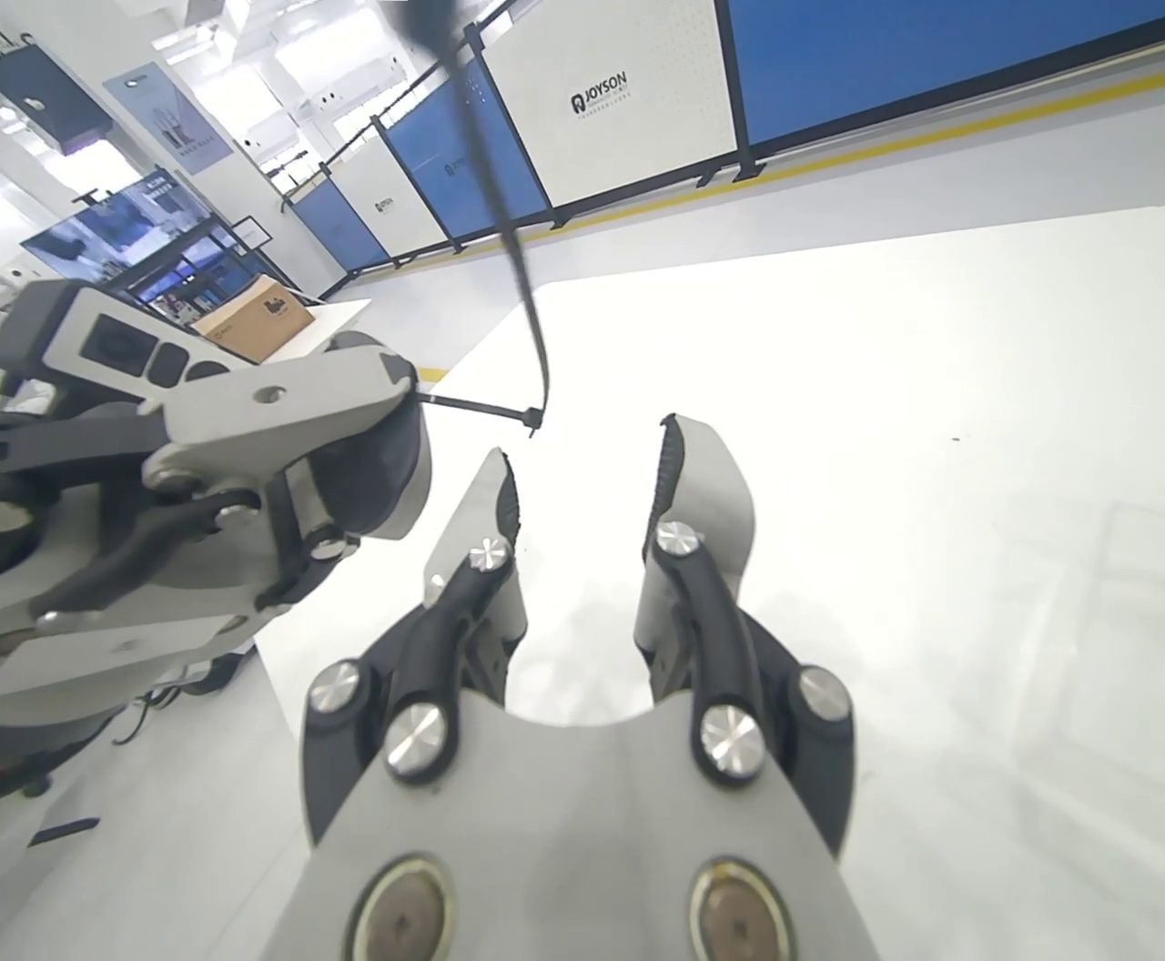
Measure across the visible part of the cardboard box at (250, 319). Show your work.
Physical size ≈ 22.9 cm
Opposite edges: (233, 298), (275, 349)
Size in pixels = sqrt((275 - 233)^2 + (349 - 298)^2) = 66 px
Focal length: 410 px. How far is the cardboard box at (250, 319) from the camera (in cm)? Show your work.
Depth = focal length * physical size / size in pixels = 410 * 22.9 / 66 = 142.3 cm
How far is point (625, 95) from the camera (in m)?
2.084
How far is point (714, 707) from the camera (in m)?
0.062
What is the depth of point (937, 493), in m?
0.217
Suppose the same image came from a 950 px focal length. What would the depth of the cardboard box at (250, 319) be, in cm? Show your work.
Depth = focal length * physical size / size in pixels = 950 * 22.9 / 66 = 329.6 cm
